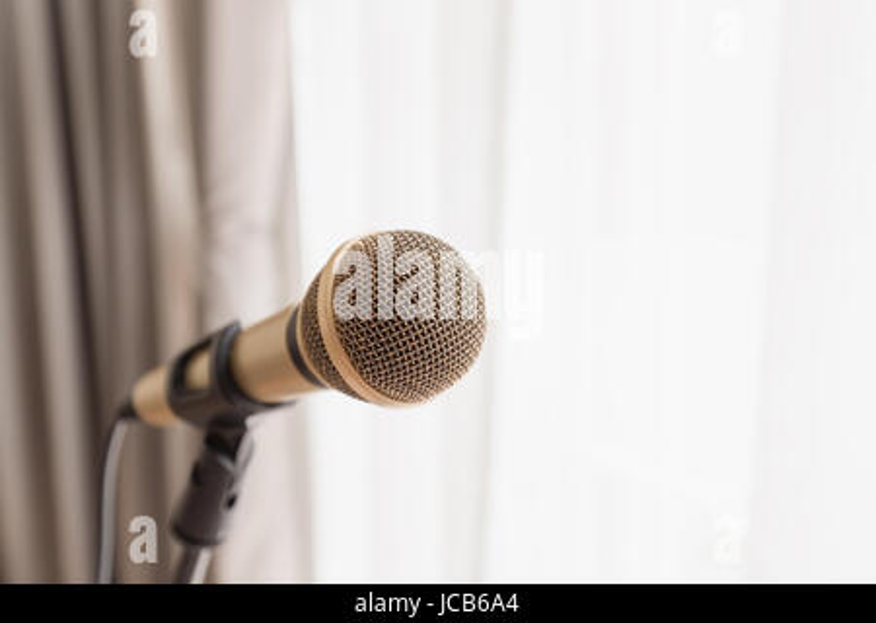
Estimate the camera's range to the microphone mesh head. Measure in m.
Answer: Roughly 0.247 m from the viewpoint.
How far back from the lens is the black cable at (109,493)? Measure in m.
Answer: That's 0.412 m.
Less than 0.5 m from the camera: is that where the microphone is? Write 1 for yes and 0 for no.
Answer: 1
How far does the camera sit from the microphone stand at (215,452)? Measure in m.
Answer: Its depth is about 0.332 m.
How far apart are the point at (287,503) and the black cable at (109,493) in real space, point to point? Measure in m.
Answer: It's about 0.129 m.
In terms of distance to the camera, which is greater: the point at (875,125) or the microphone handle?
Answer: Farther: the point at (875,125)
